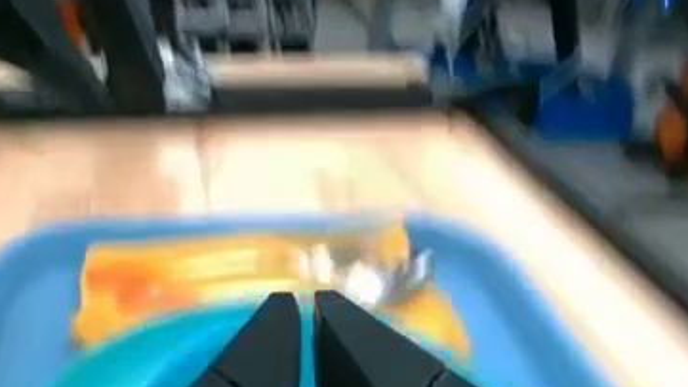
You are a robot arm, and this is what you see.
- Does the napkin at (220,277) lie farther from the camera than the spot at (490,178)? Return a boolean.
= False
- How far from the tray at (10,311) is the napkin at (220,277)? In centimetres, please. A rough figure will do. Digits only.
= 13
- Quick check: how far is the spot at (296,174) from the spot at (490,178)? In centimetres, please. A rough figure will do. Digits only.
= 18
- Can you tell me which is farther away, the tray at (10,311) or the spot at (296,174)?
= spot at (296,174)
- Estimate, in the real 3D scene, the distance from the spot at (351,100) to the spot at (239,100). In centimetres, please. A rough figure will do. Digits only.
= 12
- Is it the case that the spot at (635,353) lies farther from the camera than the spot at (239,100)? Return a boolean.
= False
